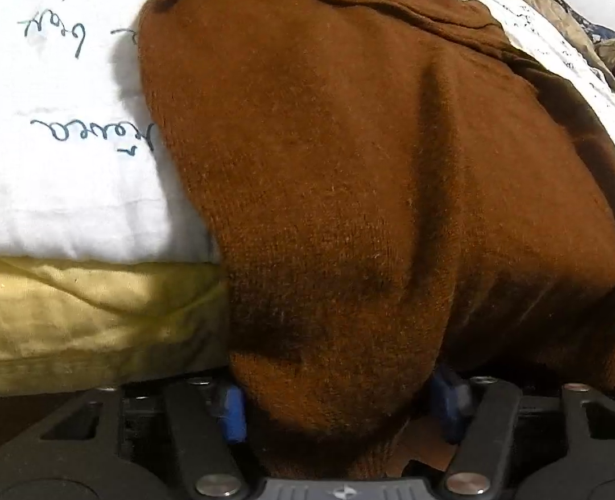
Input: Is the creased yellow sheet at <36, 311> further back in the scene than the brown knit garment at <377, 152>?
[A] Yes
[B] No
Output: B
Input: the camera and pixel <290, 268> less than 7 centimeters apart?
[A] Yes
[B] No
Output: B
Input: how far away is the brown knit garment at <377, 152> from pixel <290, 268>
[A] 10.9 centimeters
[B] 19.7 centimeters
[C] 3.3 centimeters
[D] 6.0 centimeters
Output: D
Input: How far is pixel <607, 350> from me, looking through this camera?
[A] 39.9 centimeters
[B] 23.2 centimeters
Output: B
